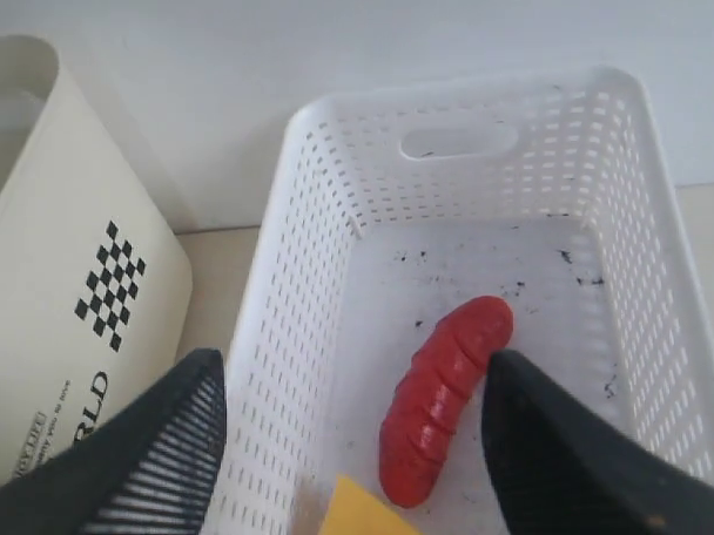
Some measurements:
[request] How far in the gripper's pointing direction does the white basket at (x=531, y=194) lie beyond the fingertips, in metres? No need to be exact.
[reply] About 0.18 m along the axis.
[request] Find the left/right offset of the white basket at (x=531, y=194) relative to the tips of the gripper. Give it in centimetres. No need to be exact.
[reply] It's 9 cm right.
